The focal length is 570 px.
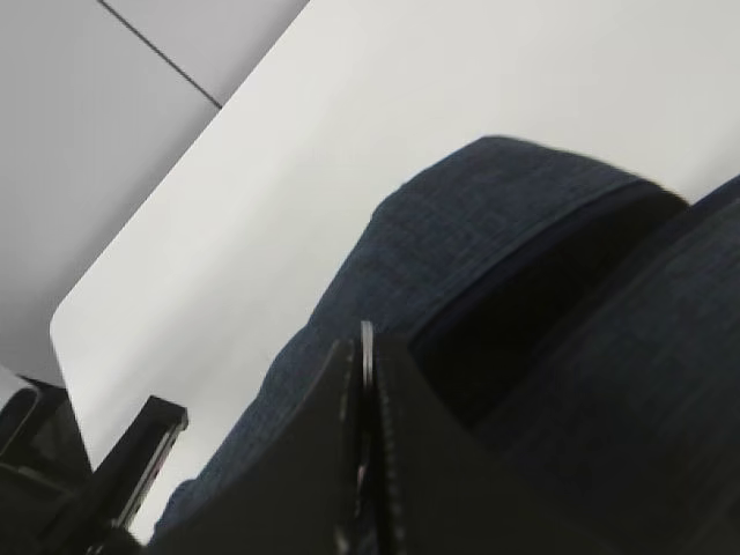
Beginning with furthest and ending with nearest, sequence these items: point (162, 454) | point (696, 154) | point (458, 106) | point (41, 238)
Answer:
1. point (41, 238)
2. point (458, 106)
3. point (696, 154)
4. point (162, 454)

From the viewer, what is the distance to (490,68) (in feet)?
1.619

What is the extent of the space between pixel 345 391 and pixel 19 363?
0.791 m

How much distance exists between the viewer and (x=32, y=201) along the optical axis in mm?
645

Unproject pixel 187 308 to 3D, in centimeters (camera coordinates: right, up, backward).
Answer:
(-18.1, -5.1, -55.8)

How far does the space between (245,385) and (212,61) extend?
0.380m

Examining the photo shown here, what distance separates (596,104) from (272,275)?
0.301 metres

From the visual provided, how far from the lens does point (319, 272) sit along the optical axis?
48.2 cm

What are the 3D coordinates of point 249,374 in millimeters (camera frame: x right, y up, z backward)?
(-102, -97, -470)

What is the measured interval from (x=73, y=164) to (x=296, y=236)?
0.305 m

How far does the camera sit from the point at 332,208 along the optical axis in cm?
51.2

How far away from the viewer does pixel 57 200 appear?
25.87 inches

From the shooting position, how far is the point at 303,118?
0.603m

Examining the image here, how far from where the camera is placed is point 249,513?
6.2 centimetres

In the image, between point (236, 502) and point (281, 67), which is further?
point (281, 67)

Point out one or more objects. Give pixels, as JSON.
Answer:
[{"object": "bag", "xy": [486, 230]}, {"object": "ring", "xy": [365, 340]}]

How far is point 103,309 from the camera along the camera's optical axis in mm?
641

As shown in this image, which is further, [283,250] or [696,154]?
[283,250]
